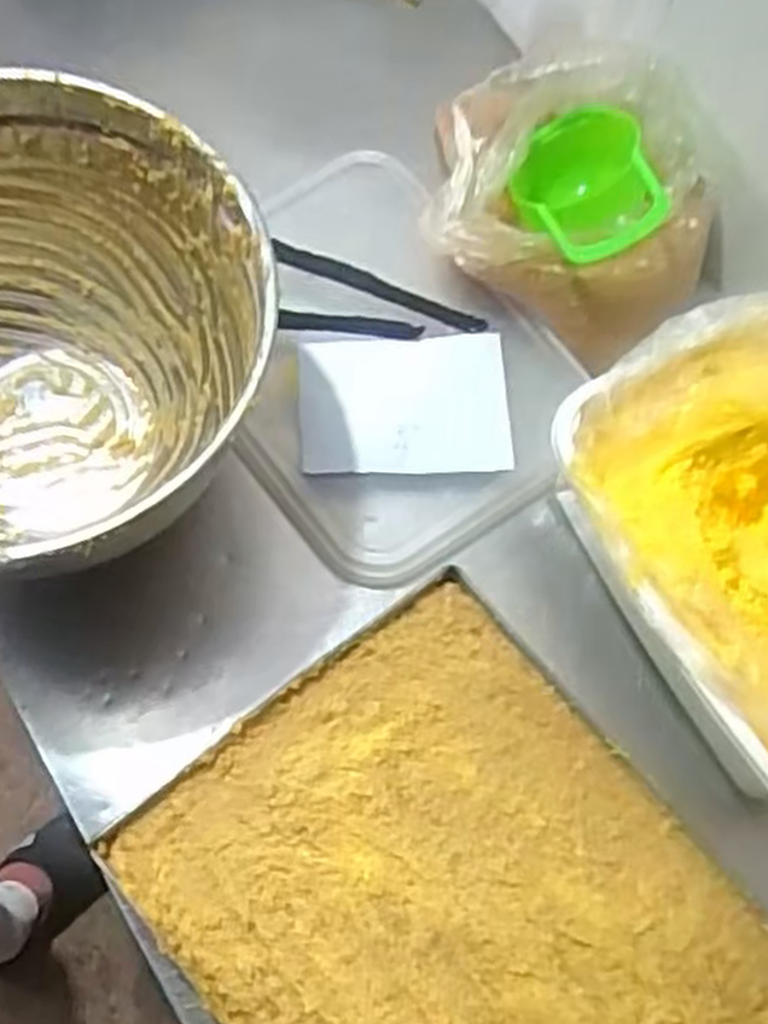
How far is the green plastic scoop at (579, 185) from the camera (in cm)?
68.1
